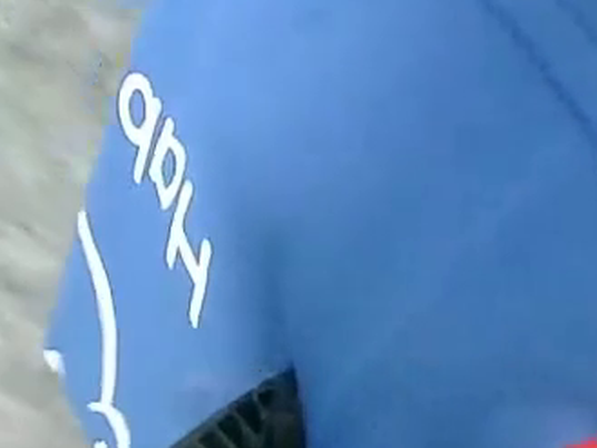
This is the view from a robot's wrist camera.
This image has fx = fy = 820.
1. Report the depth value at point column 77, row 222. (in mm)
251 millimetres
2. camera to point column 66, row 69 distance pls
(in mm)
246 millimetres
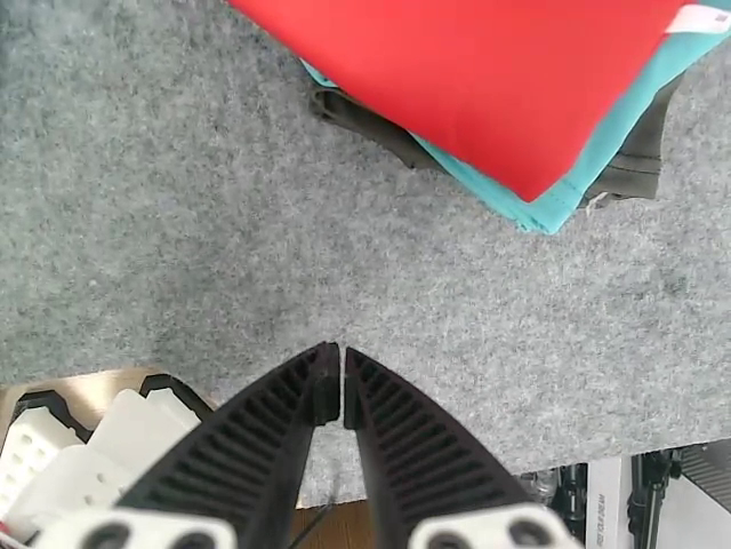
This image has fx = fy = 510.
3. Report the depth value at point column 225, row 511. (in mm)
79 millimetres
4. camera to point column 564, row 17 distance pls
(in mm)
155 millimetres
